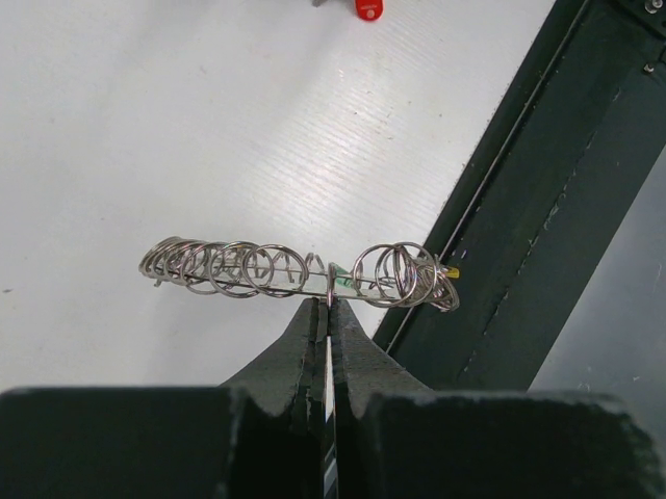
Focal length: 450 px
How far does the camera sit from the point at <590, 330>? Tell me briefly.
The point at <590, 330> sits 16.3 inches from the camera.

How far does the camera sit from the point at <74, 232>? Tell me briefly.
The point at <74, 232> sits 13.8 inches from the camera.

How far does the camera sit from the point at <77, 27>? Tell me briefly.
The point at <77, 27> sits 13.6 inches from the camera.

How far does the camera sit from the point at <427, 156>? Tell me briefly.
The point at <427, 156> sits 15.2 inches from the camera.

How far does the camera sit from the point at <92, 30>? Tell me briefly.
The point at <92, 30> sits 13.6 inches from the camera.

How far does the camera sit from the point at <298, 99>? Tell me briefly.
The point at <298, 99> sits 14.5 inches from the camera.

